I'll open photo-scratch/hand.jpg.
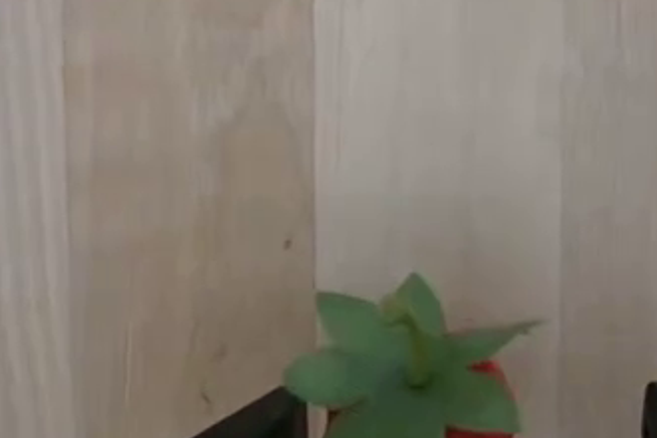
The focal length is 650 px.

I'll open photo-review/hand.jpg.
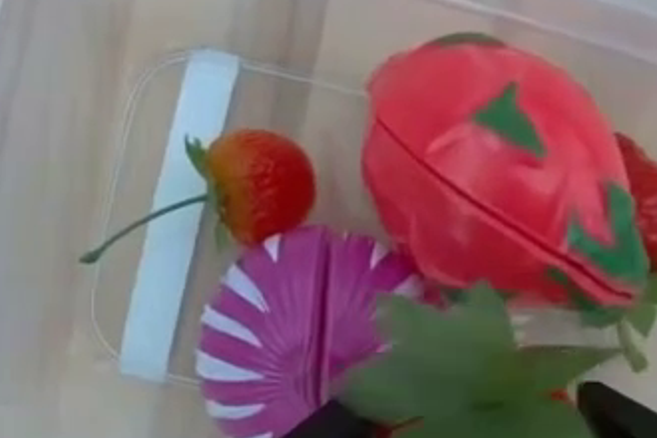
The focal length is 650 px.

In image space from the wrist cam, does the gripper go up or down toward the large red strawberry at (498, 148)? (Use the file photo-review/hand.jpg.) Up, toward the large red strawberry at (498, 148).
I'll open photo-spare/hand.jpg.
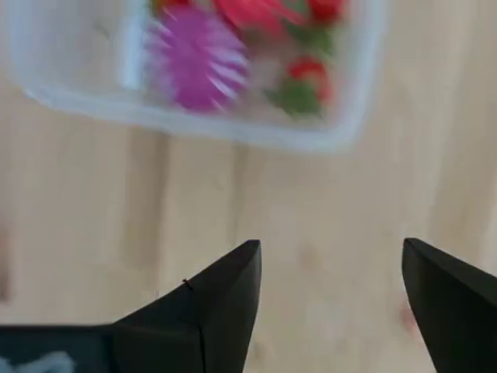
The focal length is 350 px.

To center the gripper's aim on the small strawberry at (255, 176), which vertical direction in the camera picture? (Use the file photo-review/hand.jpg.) Head up to aim at the small strawberry at (255, 176).
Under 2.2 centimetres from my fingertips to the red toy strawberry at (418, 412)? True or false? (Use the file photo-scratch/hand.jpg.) True
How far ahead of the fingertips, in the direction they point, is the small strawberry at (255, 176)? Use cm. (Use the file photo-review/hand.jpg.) About 4.1 centimetres, forward only.
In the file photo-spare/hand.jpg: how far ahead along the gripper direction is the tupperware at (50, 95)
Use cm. 11.7 centimetres in the pointing direction.
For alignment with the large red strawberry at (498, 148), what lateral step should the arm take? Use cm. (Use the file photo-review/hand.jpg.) Maybe 0.4 centimetres to the right.
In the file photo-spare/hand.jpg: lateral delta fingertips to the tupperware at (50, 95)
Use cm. Something like 15.9 centimetres to the left.
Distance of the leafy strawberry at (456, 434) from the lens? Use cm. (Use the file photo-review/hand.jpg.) Estimated at 8.9 centimetres.
